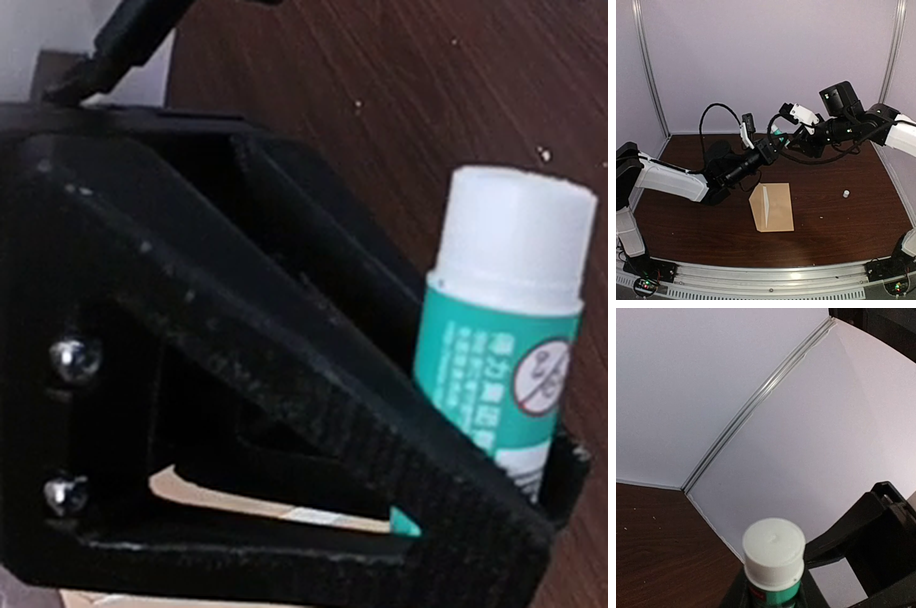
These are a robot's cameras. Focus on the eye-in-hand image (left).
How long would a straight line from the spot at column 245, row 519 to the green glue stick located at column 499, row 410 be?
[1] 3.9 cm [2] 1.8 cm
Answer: 1
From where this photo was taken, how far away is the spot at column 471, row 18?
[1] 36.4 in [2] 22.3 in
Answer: 2
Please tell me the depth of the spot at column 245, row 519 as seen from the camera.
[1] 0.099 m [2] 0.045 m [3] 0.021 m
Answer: 1
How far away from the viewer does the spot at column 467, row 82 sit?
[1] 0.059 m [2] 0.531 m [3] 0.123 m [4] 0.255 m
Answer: 2
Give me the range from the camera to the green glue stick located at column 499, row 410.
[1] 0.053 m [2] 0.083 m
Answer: 2
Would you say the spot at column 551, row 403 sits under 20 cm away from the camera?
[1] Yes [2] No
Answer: 1
